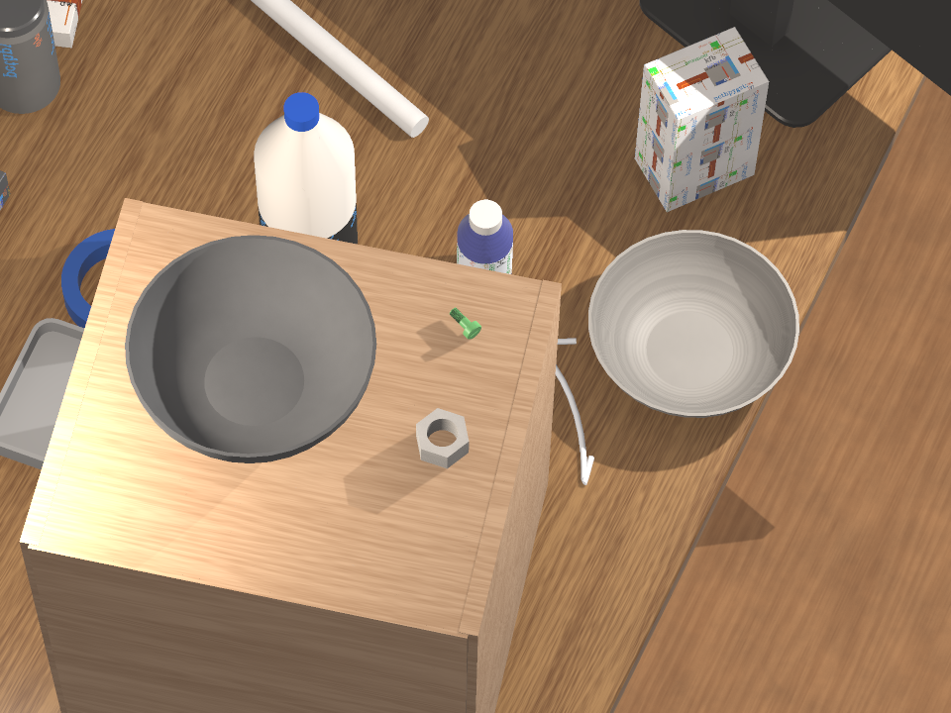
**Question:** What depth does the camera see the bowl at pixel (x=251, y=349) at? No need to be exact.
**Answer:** 2.8 meters.

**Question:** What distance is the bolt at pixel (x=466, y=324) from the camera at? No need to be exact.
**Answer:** 2.9 meters.

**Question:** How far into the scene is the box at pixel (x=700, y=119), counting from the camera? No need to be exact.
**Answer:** 3.2 meters.

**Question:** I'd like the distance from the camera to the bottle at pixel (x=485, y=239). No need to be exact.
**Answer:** 3.2 meters.

